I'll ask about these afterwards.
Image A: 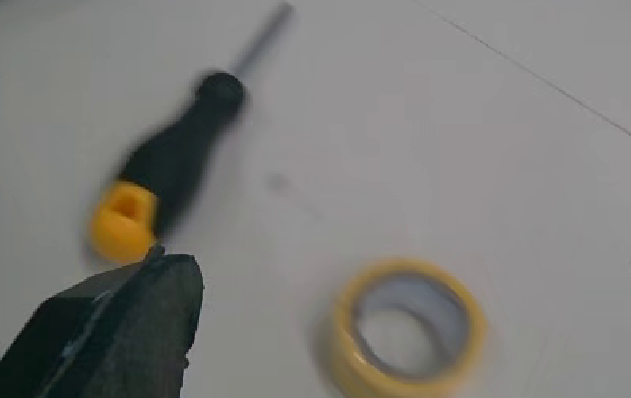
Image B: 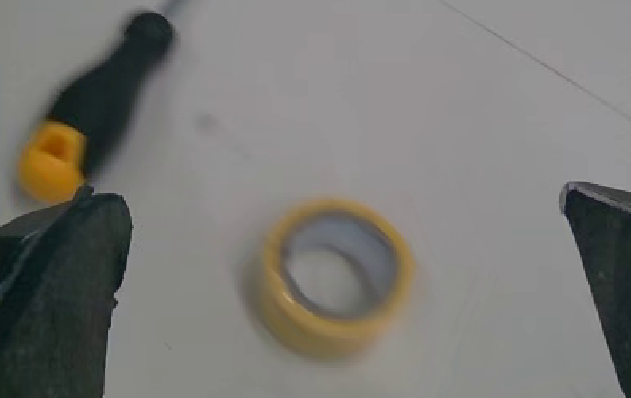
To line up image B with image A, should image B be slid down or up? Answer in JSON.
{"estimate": "down"}
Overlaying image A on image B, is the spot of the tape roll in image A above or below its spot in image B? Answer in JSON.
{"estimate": "below"}
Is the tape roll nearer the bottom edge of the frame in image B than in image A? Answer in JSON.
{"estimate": "no"}
